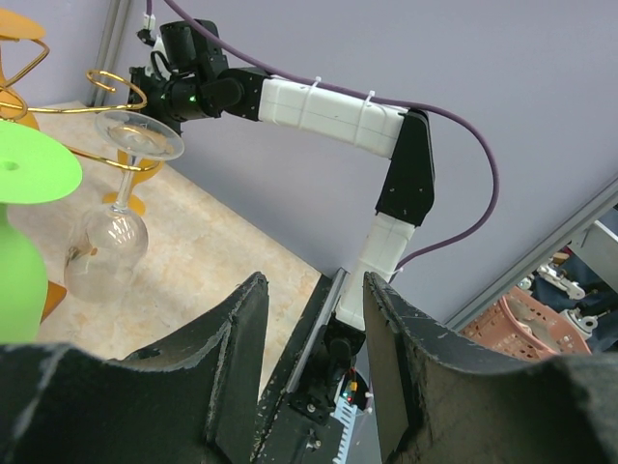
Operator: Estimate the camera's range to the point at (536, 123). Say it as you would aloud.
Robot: twenty-seven inches
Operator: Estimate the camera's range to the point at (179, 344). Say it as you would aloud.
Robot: three inches
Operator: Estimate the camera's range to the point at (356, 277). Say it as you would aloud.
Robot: twenty-one inches
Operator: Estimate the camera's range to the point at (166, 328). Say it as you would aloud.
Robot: twenty-three inches
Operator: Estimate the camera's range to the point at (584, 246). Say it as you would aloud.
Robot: thirty-nine inches
